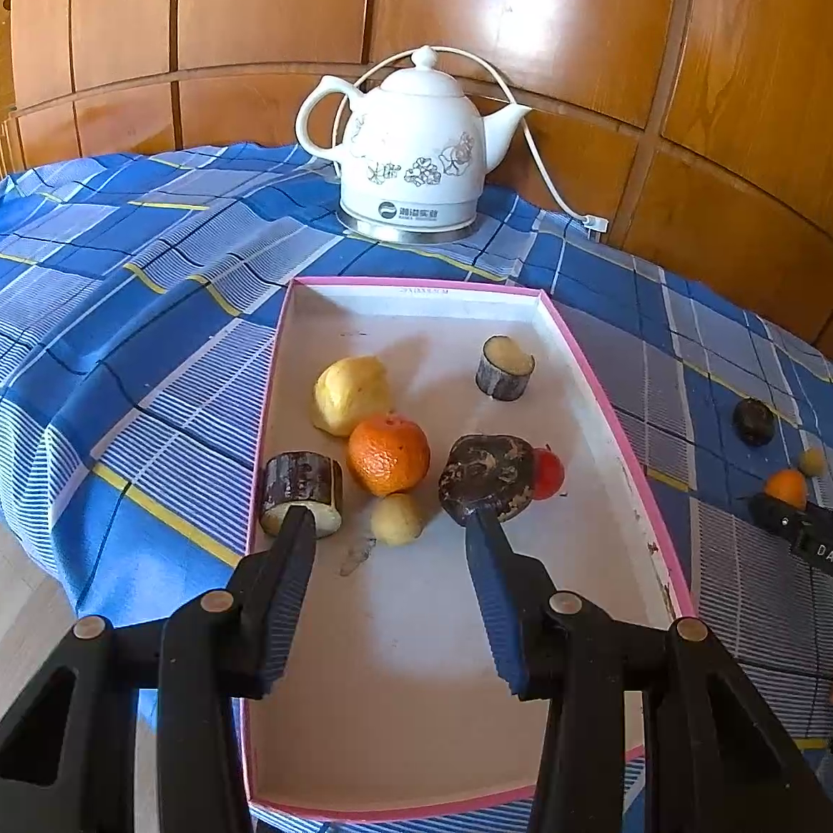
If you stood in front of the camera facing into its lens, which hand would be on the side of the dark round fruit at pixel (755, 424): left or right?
left
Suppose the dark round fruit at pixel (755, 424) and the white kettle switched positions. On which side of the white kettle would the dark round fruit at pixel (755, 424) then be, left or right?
left
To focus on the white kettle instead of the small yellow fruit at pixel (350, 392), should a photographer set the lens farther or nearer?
farther
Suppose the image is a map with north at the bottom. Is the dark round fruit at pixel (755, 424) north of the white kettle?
yes
